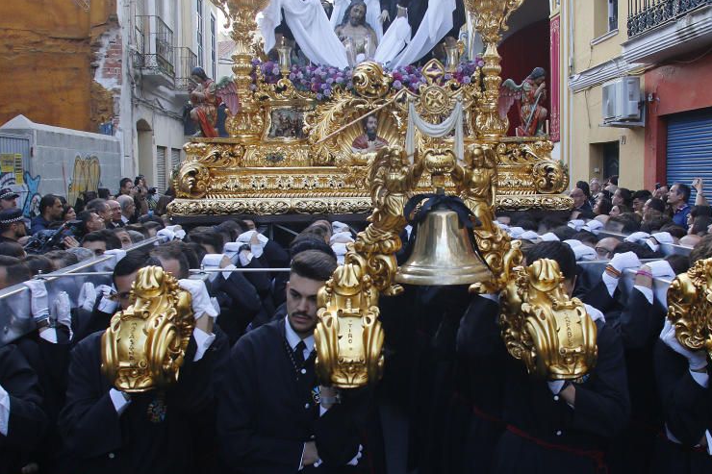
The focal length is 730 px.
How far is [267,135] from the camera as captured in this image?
21.2 ft

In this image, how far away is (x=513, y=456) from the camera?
2722 millimetres

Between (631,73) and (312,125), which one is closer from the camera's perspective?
(312,125)

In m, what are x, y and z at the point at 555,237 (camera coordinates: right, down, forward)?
(1.14, 0.00, 4.10)

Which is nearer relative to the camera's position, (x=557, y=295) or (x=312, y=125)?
(x=557, y=295)

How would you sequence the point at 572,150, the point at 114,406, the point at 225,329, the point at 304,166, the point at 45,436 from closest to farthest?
the point at 114,406, the point at 45,436, the point at 225,329, the point at 304,166, the point at 572,150

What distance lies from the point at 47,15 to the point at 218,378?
1438 centimetres

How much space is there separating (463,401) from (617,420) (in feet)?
3.33

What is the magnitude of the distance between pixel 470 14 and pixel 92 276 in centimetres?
473

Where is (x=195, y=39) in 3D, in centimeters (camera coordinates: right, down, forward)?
(-535, -662, 2461)

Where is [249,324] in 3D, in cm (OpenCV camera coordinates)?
(-60, 50, 420)

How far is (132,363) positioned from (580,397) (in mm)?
1472

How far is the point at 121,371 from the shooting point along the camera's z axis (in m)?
2.18

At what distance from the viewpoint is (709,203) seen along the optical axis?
964cm

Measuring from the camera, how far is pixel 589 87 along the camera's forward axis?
1303 cm

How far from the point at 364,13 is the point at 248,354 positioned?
562 cm

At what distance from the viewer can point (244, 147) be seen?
6184 millimetres

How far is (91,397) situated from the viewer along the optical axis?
2.72 meters

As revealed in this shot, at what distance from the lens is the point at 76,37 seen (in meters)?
15.0

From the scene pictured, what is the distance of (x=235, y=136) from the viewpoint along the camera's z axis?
6.23m

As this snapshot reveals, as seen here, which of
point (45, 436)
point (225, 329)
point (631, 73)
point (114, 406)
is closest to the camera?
point (114, 406)

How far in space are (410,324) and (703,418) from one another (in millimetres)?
1602
